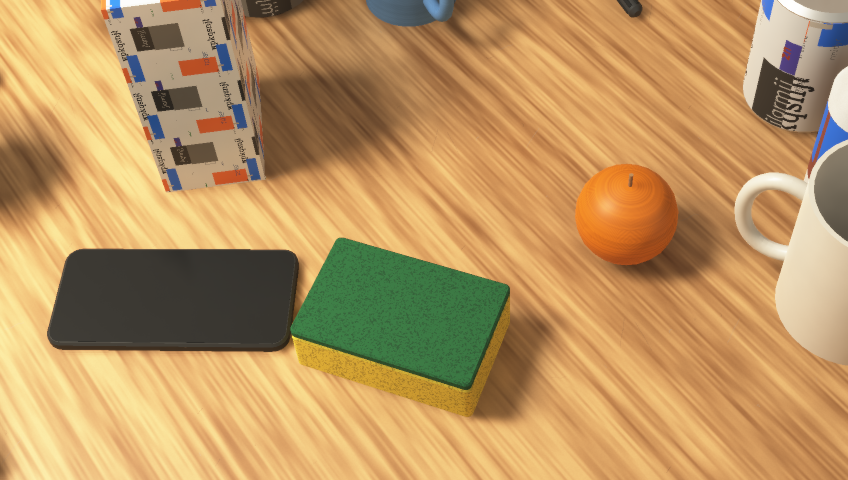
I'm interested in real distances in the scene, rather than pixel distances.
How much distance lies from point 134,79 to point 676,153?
35.8 centimetres

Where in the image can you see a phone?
(175, 300)

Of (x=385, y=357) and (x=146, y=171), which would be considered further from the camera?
(x=146, y=171)

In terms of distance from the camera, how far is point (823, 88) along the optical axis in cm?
81.2

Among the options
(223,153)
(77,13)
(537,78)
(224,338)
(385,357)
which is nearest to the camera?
(385,357)

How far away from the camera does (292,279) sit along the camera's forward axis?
2.609 ft

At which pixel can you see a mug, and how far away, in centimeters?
[809,253], 70.1 centimeters

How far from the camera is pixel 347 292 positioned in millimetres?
749

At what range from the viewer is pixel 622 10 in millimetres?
930

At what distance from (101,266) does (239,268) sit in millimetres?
90

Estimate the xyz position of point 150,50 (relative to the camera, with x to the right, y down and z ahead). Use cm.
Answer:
(-16.2, -11.2, 74.5)

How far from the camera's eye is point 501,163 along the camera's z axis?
85.1cm

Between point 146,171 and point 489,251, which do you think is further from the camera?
point 146,171

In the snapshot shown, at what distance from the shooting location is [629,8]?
918mm

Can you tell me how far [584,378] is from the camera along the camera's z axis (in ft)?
2.46

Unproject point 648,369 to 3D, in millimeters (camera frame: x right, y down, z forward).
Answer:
(134, 77, 752)

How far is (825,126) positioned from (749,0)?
19.4cm

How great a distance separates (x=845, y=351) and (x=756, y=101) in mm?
198

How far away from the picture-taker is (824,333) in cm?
73.2
